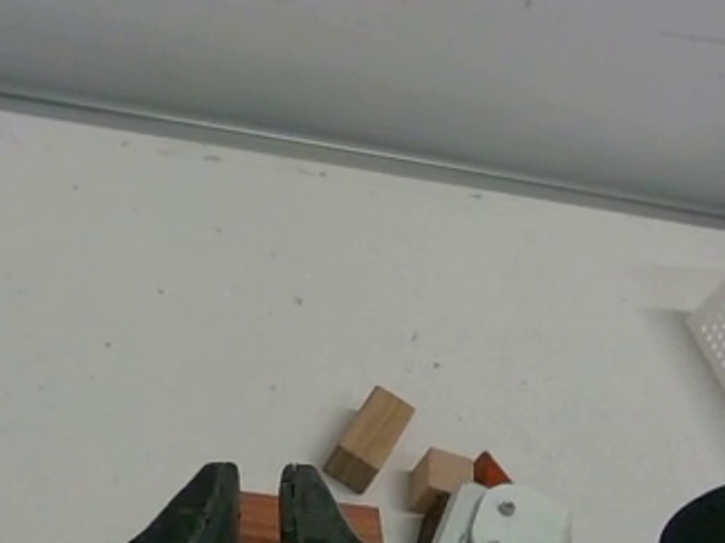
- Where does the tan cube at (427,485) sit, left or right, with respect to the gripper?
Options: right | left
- right
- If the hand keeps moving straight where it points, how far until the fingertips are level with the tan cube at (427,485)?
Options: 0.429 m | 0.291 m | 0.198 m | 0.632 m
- 0.198 m
